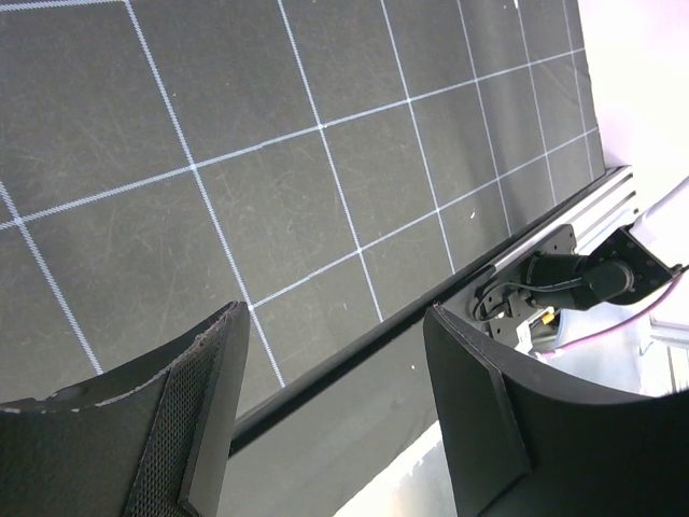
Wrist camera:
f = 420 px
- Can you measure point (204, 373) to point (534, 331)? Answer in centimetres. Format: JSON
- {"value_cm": 50.9}
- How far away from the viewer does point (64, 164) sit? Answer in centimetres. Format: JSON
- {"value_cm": 24.5}
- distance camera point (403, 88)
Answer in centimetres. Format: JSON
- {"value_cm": 39.0}
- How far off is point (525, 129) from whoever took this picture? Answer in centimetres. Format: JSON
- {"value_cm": 50.1}
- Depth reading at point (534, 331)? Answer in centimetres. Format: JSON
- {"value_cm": 52.6}
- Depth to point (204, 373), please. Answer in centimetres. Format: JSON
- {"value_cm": 10.0}
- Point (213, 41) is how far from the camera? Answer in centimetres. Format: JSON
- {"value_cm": 29.1}
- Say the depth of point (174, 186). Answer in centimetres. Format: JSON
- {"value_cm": 28.1}
